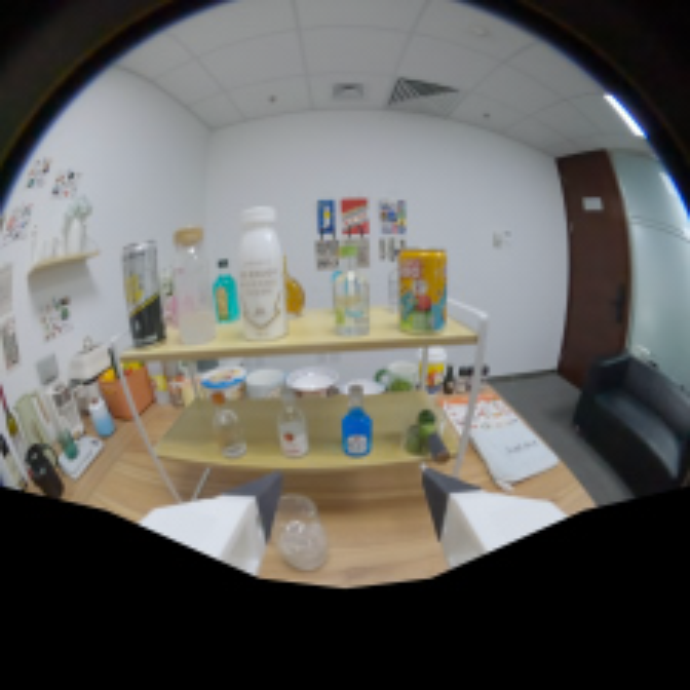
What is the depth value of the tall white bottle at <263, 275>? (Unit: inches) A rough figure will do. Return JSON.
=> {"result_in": 11}
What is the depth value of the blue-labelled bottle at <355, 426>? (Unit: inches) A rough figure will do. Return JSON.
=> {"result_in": 13}
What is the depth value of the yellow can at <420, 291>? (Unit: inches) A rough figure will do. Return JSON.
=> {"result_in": 11}
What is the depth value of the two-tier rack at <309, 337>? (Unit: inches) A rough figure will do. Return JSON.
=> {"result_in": 12}
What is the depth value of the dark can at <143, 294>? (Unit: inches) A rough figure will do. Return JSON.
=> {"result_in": 10}
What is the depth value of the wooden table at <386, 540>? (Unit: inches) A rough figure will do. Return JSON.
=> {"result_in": 14}
